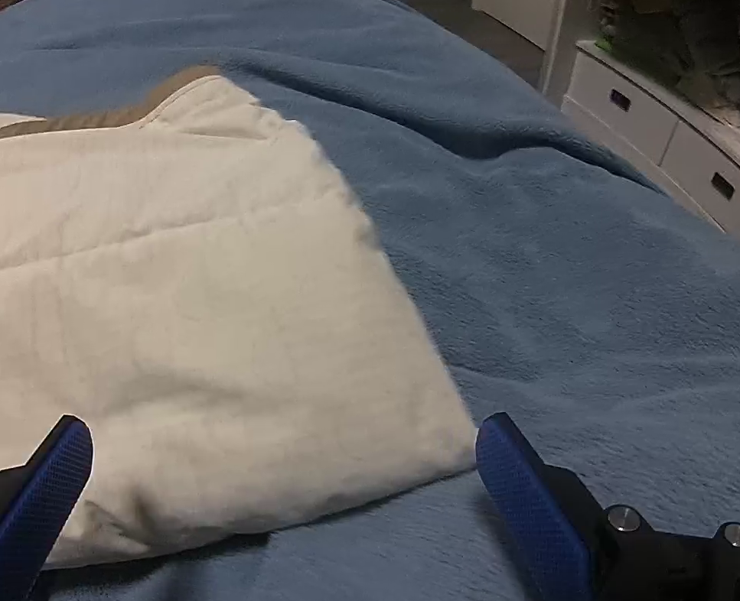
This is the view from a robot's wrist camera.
camera distance pixel (223, 98) minus pixel (356, 339)	0.112m
camera distance pixel (178, 236) minus pixel (96, 496)	0.050m
camera distance pixel (85, 531) minus pixel (25, 497)	0.054m
